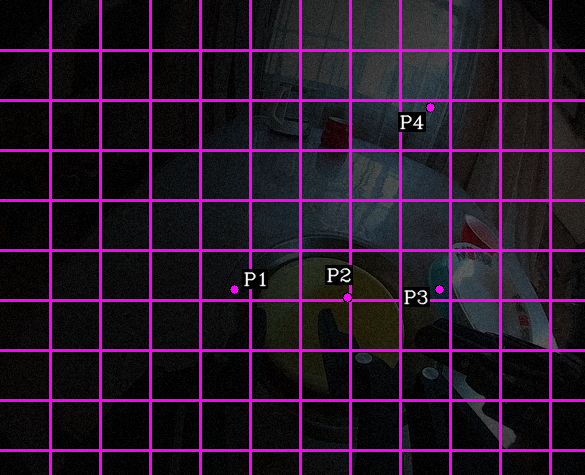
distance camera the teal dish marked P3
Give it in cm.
Roughly 25.1 cm
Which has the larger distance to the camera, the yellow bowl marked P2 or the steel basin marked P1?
The yellow bowl
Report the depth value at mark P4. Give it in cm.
Roughly 80.3 cm
